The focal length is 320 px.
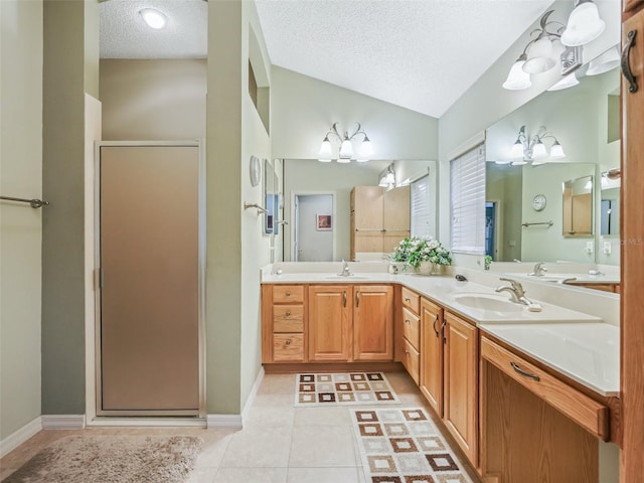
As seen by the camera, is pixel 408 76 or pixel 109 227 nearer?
pixel 109 227

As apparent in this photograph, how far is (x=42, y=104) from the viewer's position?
78.5 inches

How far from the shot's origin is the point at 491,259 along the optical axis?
2.38 meters

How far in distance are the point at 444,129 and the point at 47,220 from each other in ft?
11.1

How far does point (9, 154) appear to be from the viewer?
1.80m

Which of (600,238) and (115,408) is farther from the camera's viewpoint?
(115,408)

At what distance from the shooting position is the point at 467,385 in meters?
1.56

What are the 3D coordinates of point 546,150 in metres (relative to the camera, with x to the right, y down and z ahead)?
(1.28, -0.52, 1.82)

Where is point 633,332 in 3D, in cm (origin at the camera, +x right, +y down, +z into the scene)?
(71, 21, 73)

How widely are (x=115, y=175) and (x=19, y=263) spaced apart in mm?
729

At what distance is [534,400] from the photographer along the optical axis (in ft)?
4.52

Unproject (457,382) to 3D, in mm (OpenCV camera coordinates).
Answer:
(716, 748, 1688)

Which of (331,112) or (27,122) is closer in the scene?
(27,122)

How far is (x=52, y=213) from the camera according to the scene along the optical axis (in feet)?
6.58

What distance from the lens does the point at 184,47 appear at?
282 cm

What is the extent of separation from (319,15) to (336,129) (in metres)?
1.06

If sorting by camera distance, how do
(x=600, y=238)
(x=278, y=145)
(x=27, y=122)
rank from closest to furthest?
(x=600, y=238) < (x=27, y=122) < (x=278, y=145)

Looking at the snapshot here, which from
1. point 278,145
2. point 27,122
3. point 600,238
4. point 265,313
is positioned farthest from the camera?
point 278,145

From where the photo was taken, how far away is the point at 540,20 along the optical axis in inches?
71.4

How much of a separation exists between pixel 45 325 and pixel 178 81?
2268 millimetres

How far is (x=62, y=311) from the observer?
2006 millimetres

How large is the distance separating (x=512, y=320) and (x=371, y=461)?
3.44 feet

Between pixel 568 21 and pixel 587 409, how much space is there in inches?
70.0
